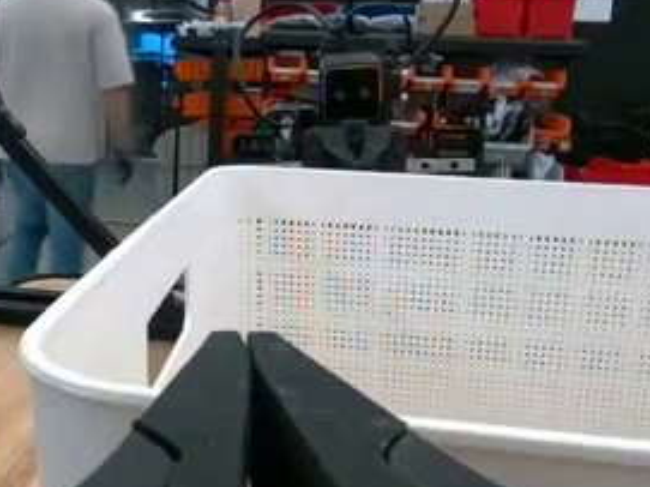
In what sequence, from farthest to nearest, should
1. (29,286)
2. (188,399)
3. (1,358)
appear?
(29,286) → (1,358) → (188,399)

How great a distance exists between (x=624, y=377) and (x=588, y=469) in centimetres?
29.9

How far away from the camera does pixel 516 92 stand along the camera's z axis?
2137 mm

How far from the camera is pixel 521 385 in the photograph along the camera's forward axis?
394 mm

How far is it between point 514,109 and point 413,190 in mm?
1846

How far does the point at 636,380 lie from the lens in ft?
1.294

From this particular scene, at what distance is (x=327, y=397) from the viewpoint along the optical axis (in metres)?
0.082

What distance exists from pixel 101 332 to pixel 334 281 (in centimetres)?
21.3

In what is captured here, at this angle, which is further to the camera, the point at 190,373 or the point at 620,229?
the point at 620,229

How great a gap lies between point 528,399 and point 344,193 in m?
0.130

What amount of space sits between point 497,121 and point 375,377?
6.085 feet

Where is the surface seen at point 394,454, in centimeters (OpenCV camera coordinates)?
(0.6, 1.8, 7.0)

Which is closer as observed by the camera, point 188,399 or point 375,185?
point 188,399

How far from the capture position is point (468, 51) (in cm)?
213.0

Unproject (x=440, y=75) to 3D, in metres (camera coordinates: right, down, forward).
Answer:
(0.292, -0.446, 2.154)

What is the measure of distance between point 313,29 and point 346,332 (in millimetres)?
1976

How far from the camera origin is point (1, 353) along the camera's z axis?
26.51 inches

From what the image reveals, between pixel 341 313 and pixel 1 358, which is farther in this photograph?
pixel 1 358

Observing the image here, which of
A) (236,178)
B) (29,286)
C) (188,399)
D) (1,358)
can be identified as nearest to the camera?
(188,399)

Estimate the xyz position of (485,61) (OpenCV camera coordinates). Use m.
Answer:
(0.405, -0.478, 2.148)

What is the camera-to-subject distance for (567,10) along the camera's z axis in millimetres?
2128

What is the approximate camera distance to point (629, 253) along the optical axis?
390 mm

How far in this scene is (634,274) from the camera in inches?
15.37
